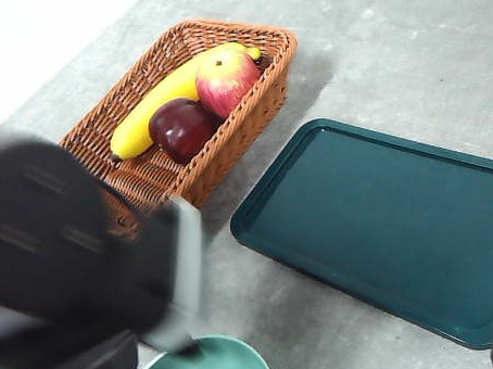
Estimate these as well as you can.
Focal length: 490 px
> how far left-right is the dark green tray at (404, 230) relative to the hand
(Unit: metres)
right: 0.076
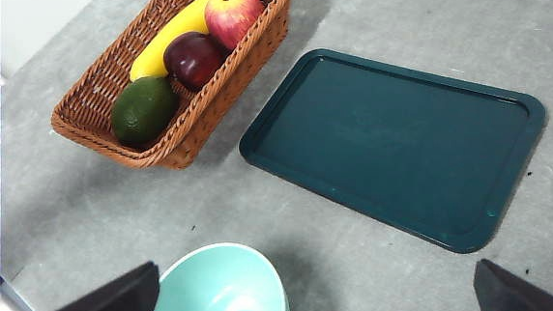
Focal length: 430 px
> how far left-right is the red apple at (234, 14) relative to the hand
(Unit: metres)
left: 0.092
